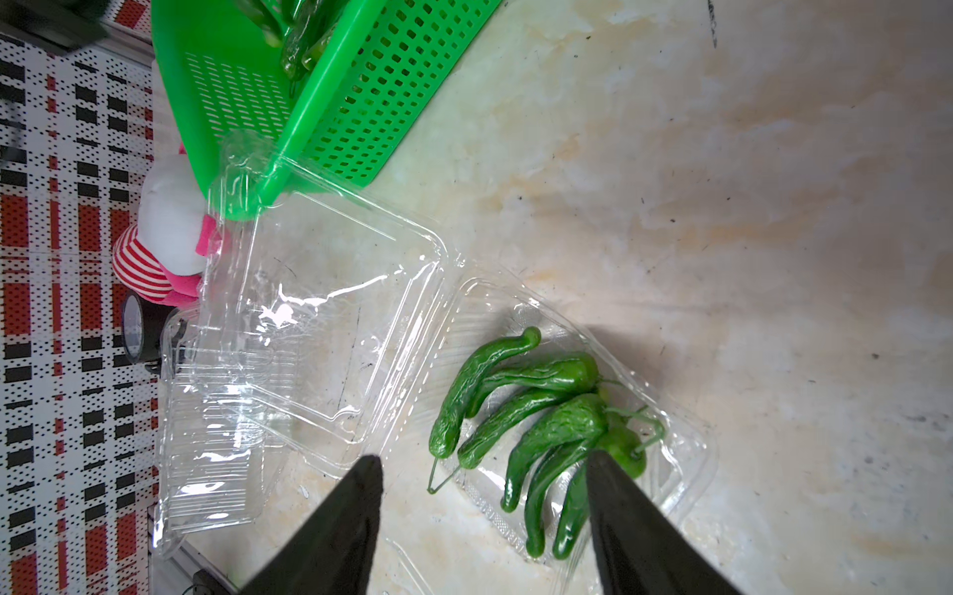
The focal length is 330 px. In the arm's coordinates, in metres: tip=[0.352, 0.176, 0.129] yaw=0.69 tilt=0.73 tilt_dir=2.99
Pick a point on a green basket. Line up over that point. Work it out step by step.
Green basket: at (398, 44)
Spot straight below the gripper: (566, 411)
Offset right in the picture ~ -0.082 m
Offset up in the picture ~ 0.187 m
Picture right, in the arm's axes = (cos(yaw), sin(yaw)) = (cos(0.69), sin(0.69)) = (0.771, 0.637)
Picture up, in the arm's axes = (-sin(yaw), cos(yaw)) = (-0.637, 0.771)
Move = offset right * picture right + offset up * picture up = -0.082 * (0.771, 0.637) + 0.187 * (-0.637, 0.771) = (-0.182, 0.092) m
New position = tip + move = (0.352, 0.176) + (-0.182, 0.092) = (0.170, 0.268) m
Distance to move = sqrt((-0.182)**2 + 0.092**2) = 0.204 m
Lined up before moving (within 0.02 m)? 0.204 >= 0.02, so no
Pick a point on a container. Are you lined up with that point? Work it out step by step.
Container: at (342, 294)
Spot straight below the gripper: (566, 411)
Offset right in the picture ~ -0.217 m
Offset up in the picture ~ 0.062 m
Picture right, in the arm's axes = (cos(yaw), sin(yaw)) = (cos(0.69), sin(0.69)) = (0.771, 0.637)
Picture up, in the arm's axes = (-sin(yaw), cos(yaw)) = (-0.637, 0.771)
Move = offset right * picture right + offset up * picture up = -0.217 * (0.771, 0.637) + 0.062 * (-0.637, 0.771) = (-0.207, -0.090) m
New position = tip + move = (0.352, 0.176) + (-0.207, -0.090) = (0.145, 0.086) m
Distance to move = sqrt((-0.207)**2 + (-0.090)**2) = 0.226 m
Lined up (within 0.02 m)? 0.226 >= 0.02, so no
